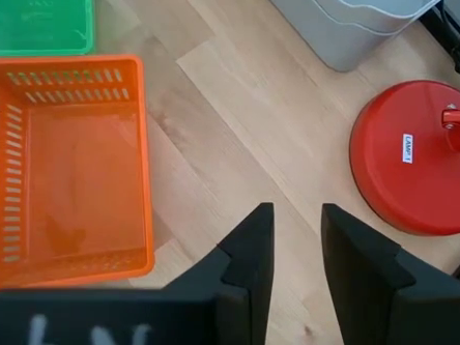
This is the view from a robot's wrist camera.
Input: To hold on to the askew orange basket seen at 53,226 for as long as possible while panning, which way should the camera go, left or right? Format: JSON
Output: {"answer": "left"}
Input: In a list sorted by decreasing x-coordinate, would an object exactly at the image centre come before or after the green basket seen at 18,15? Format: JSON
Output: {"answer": "before"}
